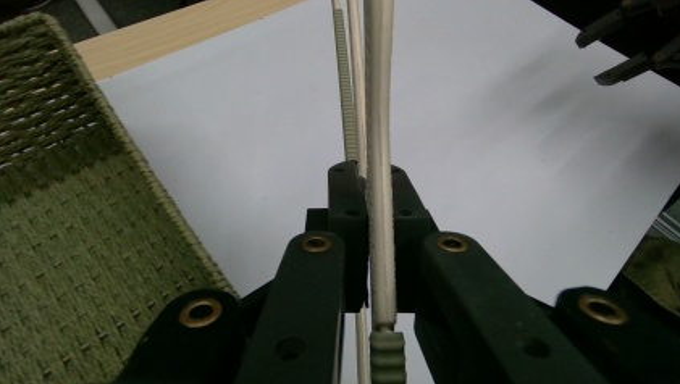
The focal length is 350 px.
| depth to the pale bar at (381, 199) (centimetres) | 7.6 |
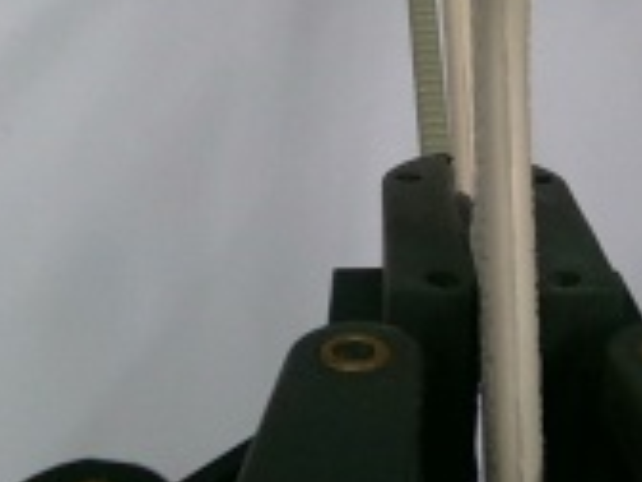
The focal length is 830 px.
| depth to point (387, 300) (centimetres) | 8.6 |
